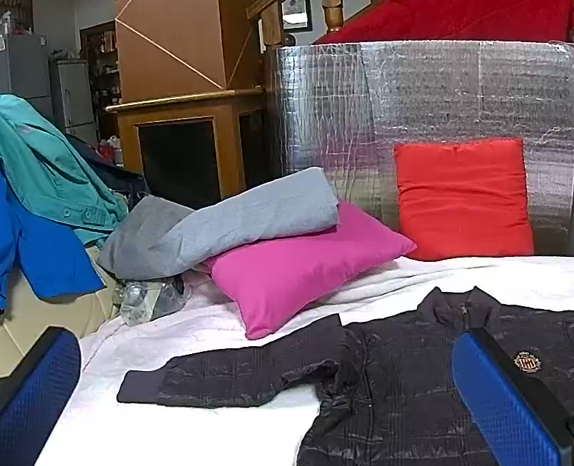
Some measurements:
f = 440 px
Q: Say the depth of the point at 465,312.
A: 76.5 cm
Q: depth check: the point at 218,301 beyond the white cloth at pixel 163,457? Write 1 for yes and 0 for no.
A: 1
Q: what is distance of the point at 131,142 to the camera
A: 133.5 cm
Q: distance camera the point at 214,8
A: 113.8 cm
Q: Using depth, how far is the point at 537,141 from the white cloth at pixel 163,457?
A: 129.9 cm
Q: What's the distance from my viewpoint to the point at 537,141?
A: 119.2 cm
